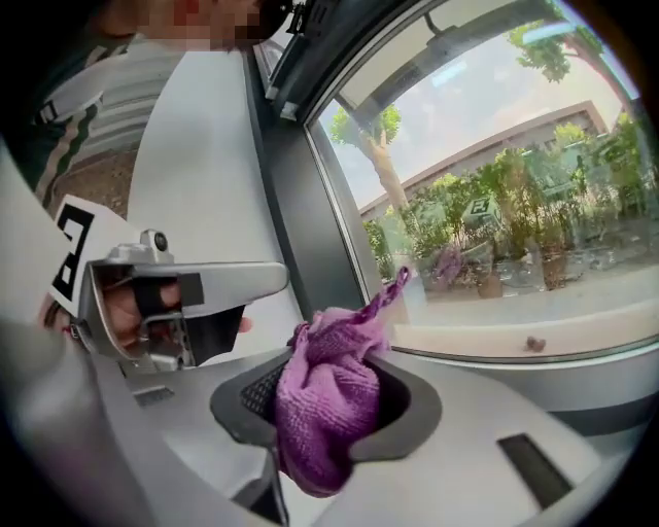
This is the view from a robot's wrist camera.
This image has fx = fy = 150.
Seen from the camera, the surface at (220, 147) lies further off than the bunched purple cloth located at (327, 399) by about 17.7 cm.
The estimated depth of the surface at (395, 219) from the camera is 24.2 cm.
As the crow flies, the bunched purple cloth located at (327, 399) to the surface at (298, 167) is 35.0 cm.
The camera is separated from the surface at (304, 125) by 30.3 cm.
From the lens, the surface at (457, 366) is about 16.3 cm away.
